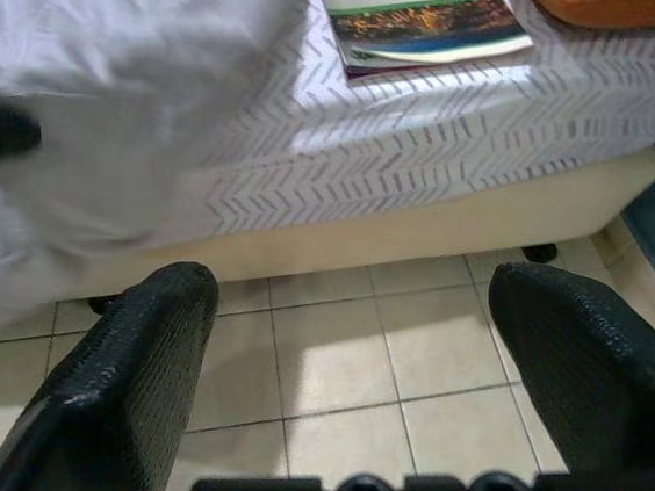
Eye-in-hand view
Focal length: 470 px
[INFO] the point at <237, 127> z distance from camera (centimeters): 49.1
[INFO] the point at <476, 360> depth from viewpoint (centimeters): 79.7
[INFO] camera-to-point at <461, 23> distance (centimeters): 53.9
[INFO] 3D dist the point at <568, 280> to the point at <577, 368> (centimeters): 1.6
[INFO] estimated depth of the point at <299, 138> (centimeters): 51.5
